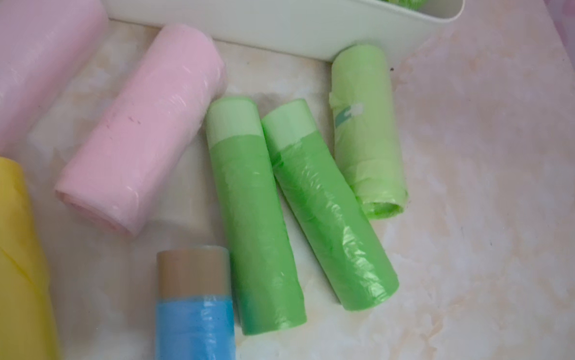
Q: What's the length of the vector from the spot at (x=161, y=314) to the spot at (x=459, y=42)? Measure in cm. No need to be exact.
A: Roughly 46 cm
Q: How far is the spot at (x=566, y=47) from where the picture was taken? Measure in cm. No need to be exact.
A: Roughly 63 cm
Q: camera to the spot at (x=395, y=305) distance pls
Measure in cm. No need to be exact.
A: Roughly 27 cm
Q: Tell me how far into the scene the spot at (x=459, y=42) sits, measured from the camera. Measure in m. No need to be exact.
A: Roughly 0.45 m
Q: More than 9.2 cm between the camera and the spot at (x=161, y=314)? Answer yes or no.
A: Yes
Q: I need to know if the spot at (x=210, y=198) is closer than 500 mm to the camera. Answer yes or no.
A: Yes
